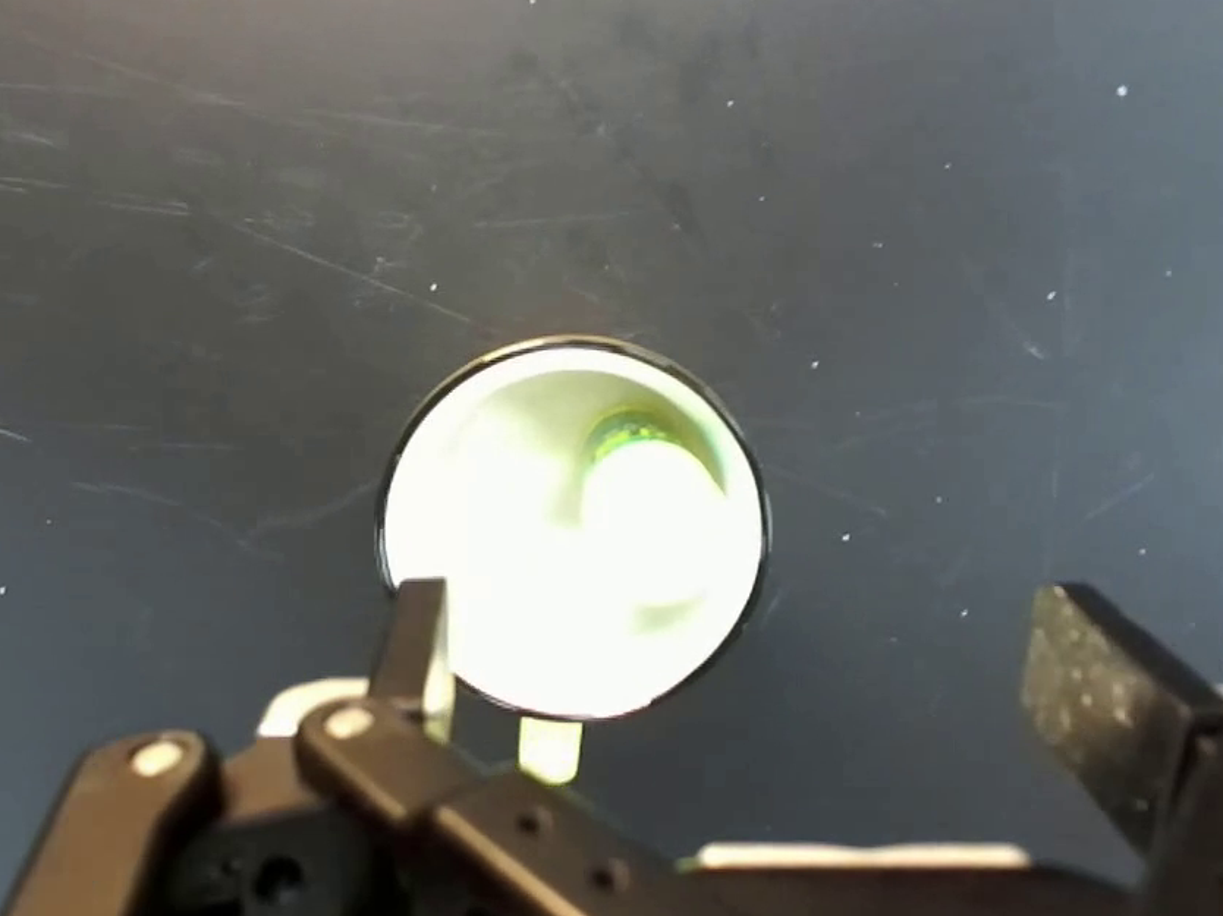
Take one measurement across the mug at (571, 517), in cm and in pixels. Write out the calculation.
Real span ≈ 9.3 cm
Endpoints: (461, 371), (691, 677)
Span in the image = √((691 − 461)² + (677 − 371)²) = 383 px
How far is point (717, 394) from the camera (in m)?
0.336
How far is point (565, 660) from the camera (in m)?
0.271
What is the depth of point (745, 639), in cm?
35.2
